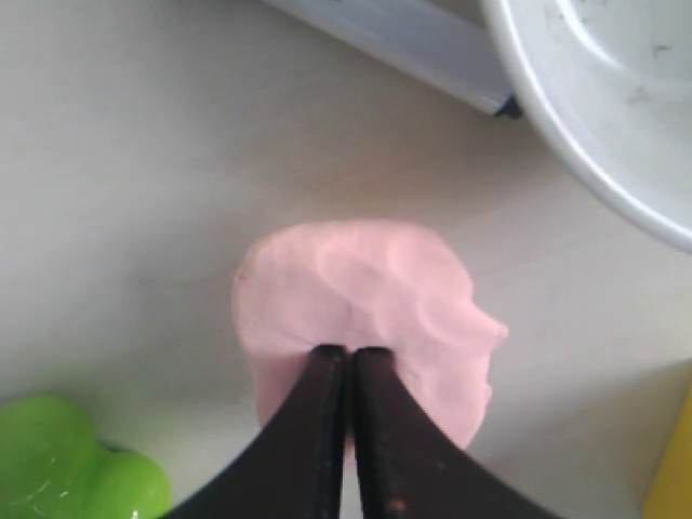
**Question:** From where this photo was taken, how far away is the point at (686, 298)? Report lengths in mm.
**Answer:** 150 mm.

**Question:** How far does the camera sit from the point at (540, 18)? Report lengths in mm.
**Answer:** 113 mm.

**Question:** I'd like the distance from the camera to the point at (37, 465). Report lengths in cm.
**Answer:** 14.1 cm.

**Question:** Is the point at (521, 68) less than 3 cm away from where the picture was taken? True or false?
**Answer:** False.

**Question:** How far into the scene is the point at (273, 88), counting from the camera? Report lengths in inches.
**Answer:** 5.2 in.

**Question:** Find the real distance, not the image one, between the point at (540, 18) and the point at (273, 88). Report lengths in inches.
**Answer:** 2.5 in.

